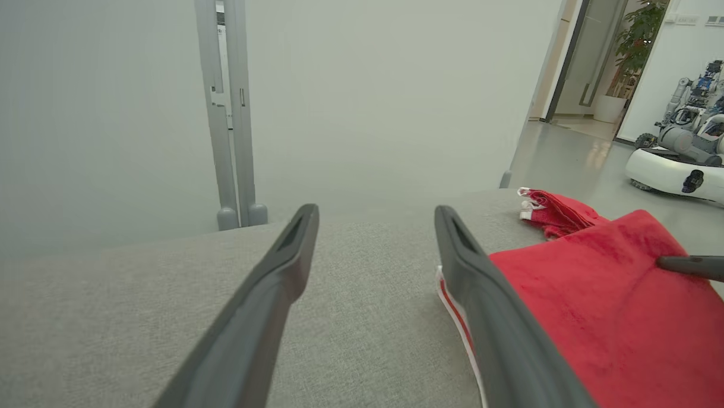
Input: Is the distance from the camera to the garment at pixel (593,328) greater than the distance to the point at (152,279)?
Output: No
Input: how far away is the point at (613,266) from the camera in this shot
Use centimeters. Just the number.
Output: 25.8
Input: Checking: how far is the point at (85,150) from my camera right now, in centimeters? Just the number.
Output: 51.3
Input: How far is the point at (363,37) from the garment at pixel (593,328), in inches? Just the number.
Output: 26.3
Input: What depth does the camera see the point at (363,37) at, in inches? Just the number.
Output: 25.6
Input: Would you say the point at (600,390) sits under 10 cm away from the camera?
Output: No
